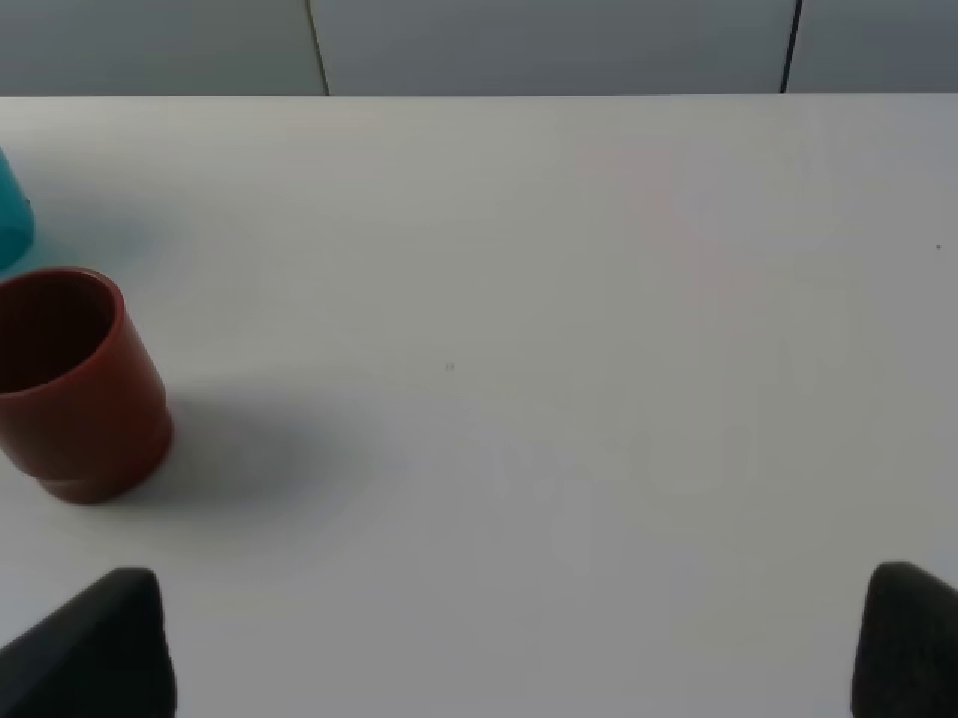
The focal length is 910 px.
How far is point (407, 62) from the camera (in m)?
0.727
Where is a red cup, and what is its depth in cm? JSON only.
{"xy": [84, 418], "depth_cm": 36.5}
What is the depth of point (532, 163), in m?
0.555
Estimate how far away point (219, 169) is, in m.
0.566
